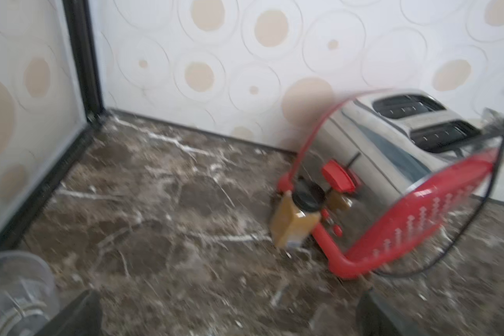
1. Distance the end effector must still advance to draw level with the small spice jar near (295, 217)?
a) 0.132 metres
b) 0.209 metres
b
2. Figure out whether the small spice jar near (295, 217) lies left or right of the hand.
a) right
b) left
a
